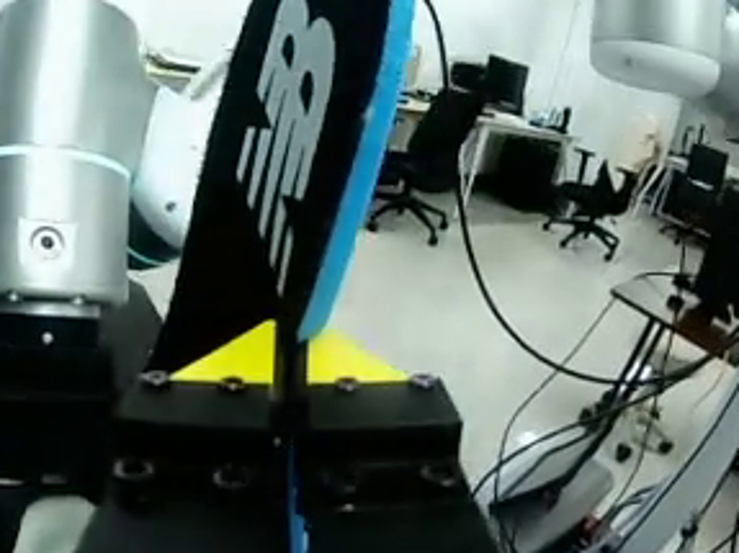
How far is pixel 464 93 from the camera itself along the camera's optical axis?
2993 millimetres

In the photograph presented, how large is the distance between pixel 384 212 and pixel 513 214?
1.42 m

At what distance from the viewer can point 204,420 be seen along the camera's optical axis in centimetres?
8.2

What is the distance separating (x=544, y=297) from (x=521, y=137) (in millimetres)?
2000

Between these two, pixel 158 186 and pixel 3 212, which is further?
pixel 158 186

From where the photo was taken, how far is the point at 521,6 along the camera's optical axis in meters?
4.13

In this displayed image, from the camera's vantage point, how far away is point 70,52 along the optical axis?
0.24 metres

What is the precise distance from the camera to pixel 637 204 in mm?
5416

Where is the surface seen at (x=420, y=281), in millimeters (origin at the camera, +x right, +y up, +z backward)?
(265, -31, -2805)

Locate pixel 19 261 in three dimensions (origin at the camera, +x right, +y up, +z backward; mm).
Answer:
(-169, -2, -227)

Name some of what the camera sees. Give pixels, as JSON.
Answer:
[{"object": "insole", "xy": [299, 119]}]

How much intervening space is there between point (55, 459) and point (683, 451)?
219.6 centimetres

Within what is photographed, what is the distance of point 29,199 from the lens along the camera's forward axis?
0.751ft

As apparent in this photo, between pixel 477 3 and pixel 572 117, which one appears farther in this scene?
pixel 572 117

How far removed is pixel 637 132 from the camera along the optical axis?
3.63 m

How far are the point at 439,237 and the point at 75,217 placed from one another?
324.3 cm

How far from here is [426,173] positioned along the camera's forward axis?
3.37 metres

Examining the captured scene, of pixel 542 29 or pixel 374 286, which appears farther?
pixel 542 29
